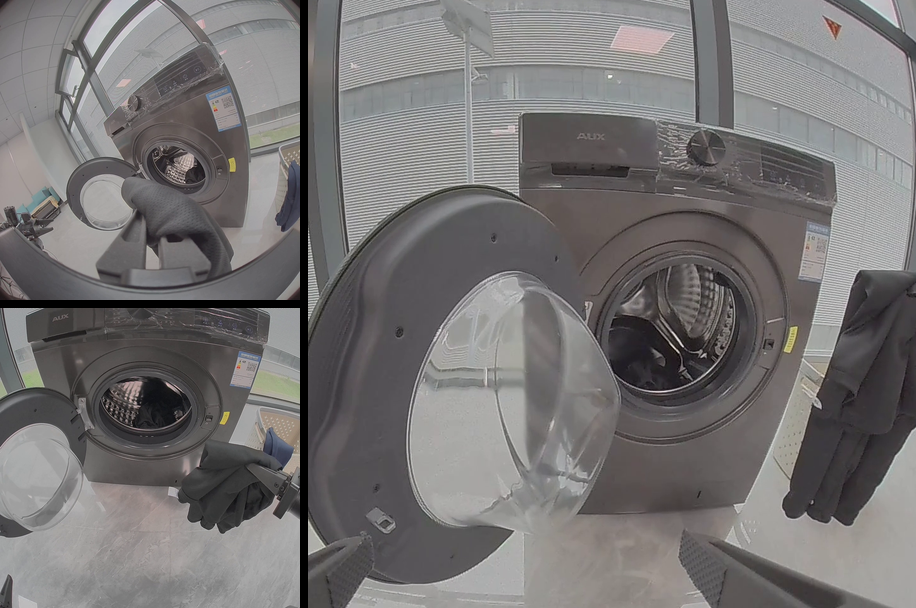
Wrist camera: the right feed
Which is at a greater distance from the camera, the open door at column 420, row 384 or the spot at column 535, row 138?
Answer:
The spot at column 535, row 138
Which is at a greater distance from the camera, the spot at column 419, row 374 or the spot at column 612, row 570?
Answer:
The spot at column 612, row 570
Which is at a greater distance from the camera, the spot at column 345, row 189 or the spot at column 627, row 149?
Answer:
The spot at column 345, row 189
